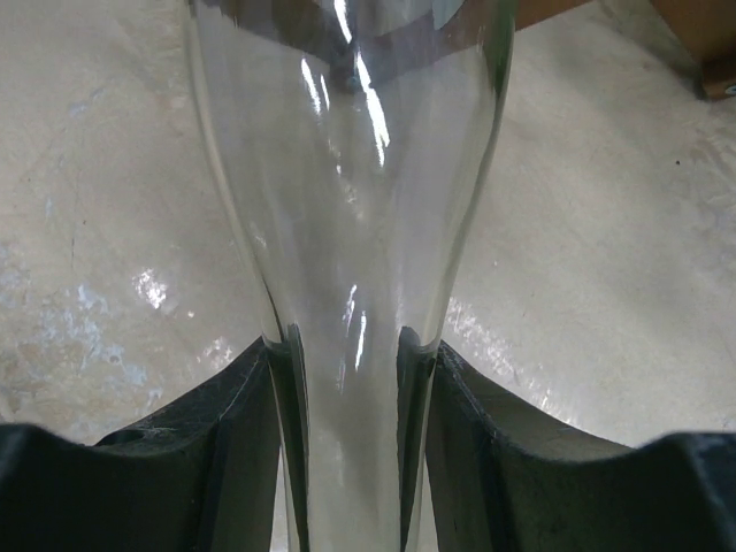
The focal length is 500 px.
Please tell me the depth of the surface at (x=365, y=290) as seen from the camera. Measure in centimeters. 20.7 cm
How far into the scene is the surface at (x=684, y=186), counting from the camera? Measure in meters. 0.211 m
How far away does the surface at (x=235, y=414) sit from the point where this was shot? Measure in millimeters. 85 mm
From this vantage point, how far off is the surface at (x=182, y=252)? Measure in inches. 8.3 in
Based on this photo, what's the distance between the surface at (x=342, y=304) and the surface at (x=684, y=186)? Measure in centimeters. 15.2 cm
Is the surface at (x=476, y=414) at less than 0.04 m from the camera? no
